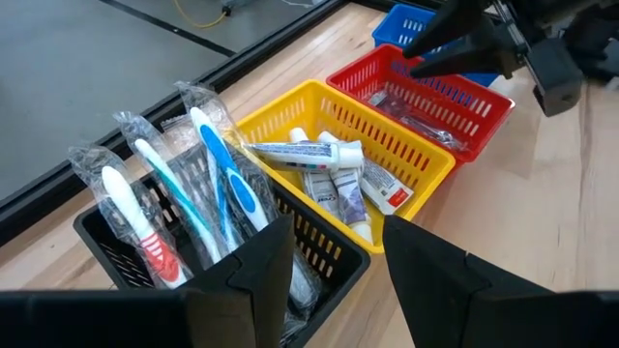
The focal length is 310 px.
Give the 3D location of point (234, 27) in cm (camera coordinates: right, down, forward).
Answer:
(-55.1, -105.9, 221.1)

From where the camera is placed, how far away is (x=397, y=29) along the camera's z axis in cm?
43.7

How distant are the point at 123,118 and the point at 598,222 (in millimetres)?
407

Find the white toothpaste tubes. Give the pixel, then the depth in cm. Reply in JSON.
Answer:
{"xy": [324, 155], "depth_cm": 25.3}

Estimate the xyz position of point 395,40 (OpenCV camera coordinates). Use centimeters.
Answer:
(11.8, -19.4, 44.3)

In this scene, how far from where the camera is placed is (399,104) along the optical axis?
0.361 m

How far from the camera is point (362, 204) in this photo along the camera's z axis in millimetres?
249

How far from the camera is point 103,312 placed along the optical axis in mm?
35

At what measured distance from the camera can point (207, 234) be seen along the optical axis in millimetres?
198

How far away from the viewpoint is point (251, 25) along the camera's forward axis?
7.394ft

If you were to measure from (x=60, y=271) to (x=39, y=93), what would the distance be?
1.931 meters

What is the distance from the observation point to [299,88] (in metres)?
0.290

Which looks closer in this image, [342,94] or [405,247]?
[405,247]

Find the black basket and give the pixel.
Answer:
(116,256)

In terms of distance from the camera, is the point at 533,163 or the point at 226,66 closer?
the point at 533,163

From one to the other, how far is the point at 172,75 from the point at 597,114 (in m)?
1.885

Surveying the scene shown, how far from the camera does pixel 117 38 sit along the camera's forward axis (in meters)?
2.010

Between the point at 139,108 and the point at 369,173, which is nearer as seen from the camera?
the point at 369,173

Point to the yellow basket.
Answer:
(430, 174)

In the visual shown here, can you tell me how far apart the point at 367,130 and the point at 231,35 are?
215.8 centimetres
